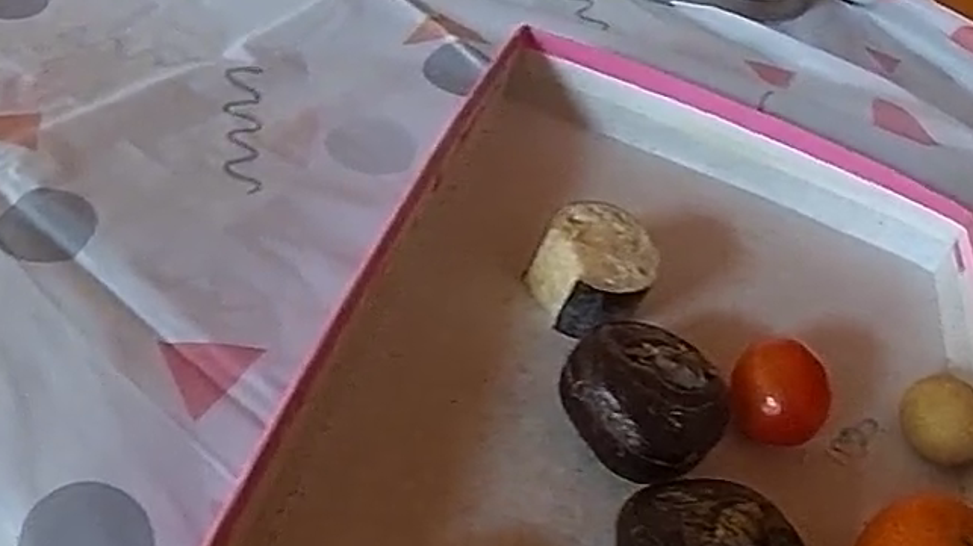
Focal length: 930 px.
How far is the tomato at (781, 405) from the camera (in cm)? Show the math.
Physical span ≈ 2.8 cm
Endpoints: (781, 339), (781, 446)
Span in pixels = 446 - 339 = 107 px
Depth = focal length × physical span / span in pixels = 930 × 2.8 / 107 = 24.3 cm
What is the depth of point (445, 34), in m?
0.345
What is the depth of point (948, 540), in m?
0.191
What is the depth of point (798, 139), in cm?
31.6
